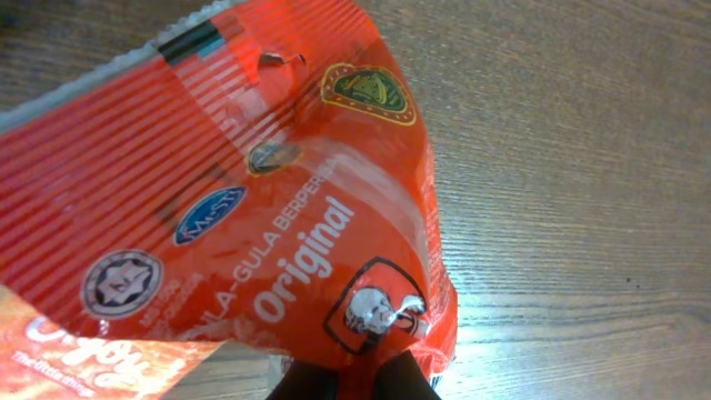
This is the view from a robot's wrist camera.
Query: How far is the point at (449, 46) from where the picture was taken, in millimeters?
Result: 138
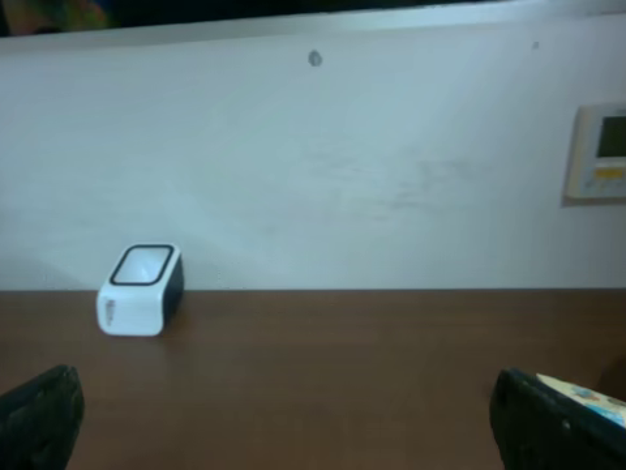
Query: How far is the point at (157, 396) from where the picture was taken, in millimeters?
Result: 437
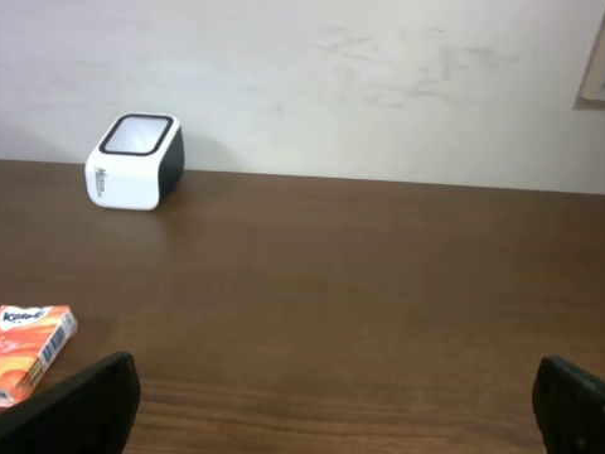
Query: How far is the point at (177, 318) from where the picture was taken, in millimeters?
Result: 358
